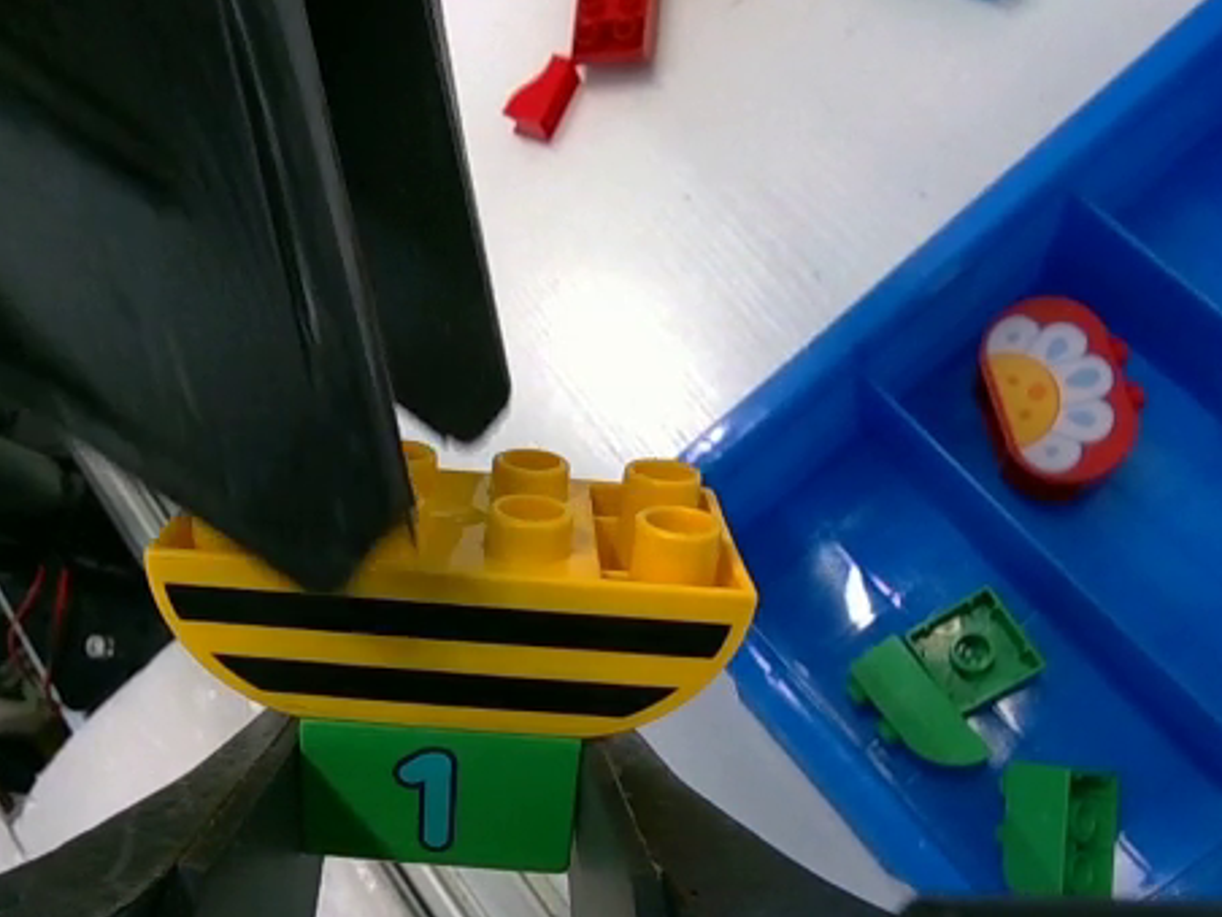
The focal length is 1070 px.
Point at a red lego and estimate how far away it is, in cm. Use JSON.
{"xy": [536, 106], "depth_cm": 44.8}
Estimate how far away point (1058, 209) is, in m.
0.33
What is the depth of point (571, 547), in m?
0.11
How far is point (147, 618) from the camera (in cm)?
48.4
